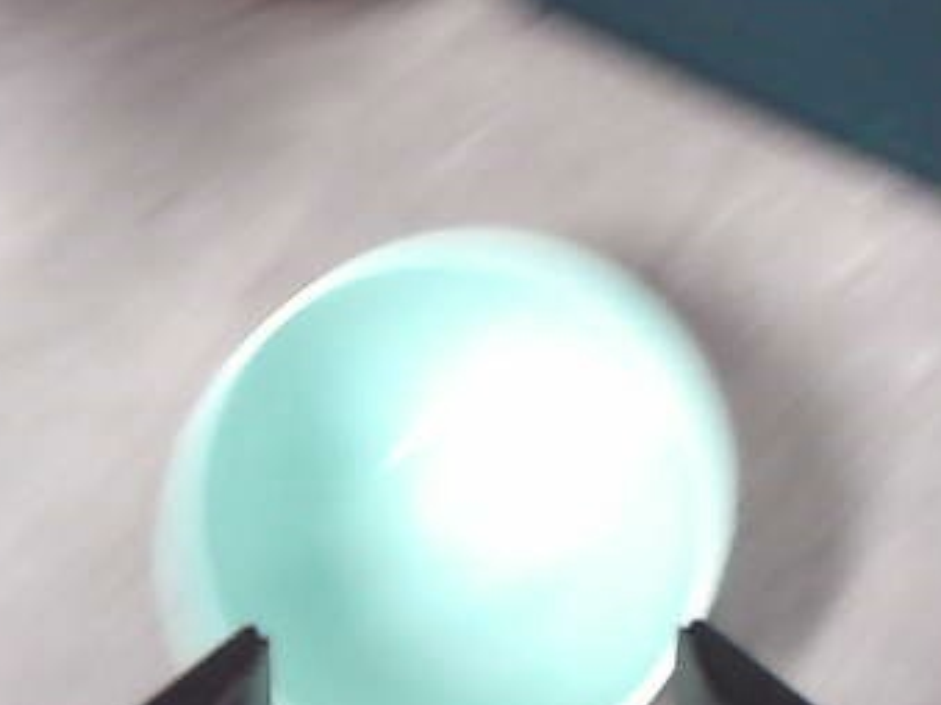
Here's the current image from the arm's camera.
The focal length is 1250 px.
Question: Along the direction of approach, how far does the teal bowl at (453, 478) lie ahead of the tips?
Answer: 18.5 cm

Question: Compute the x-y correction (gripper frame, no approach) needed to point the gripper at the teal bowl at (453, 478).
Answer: 0.4 cm left, then 7.1 cm down

